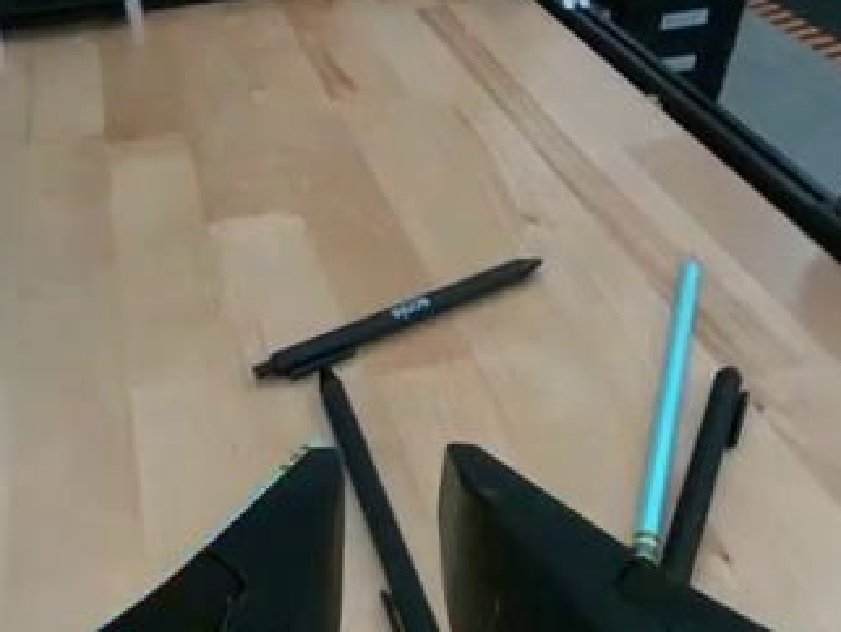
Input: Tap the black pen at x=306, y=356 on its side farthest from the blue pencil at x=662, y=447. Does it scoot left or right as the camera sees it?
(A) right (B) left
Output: A
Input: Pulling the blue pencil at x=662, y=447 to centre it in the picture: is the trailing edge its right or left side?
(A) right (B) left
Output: A
